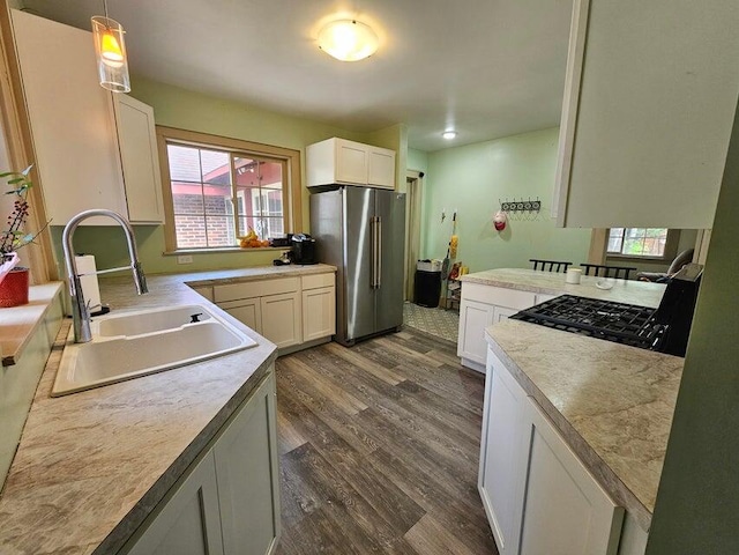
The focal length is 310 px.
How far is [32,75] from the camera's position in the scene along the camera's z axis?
153 centimetres

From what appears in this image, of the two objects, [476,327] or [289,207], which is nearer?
[476,327]

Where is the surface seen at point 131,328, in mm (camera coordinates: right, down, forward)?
(-1190, 256, 1537)

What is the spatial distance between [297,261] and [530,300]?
2.34 metres

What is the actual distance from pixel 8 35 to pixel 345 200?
2.25m

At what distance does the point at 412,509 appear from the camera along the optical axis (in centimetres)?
148

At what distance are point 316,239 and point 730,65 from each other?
332 cm

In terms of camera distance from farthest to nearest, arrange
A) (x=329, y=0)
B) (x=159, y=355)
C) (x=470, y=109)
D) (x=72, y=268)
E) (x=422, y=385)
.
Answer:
(x=470, y=109)
(x=422, y=385)
(x=329, y=0)
(x=159, y=355)
(x=72, y=268)

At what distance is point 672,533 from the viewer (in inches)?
16.3

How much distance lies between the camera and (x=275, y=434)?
1138 mm

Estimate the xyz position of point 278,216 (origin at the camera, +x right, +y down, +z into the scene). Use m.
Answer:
(-1.06, -0.71, 3.62)

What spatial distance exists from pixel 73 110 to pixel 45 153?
29cm

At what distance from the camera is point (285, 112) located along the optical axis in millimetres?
3305

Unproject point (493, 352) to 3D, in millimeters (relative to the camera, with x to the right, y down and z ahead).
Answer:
(536, 321, 1329)

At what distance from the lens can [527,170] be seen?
4.05 m

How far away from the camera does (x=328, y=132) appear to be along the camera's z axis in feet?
12.3

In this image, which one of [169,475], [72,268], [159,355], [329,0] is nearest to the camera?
[169,475]

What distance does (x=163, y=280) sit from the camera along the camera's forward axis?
2.51 meters

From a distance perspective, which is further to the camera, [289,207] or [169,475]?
[289,207]

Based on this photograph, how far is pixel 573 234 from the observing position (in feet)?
12.4

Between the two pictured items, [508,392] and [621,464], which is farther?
[508,392]

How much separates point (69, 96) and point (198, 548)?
2238 millimetres

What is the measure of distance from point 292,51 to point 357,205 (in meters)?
1.41
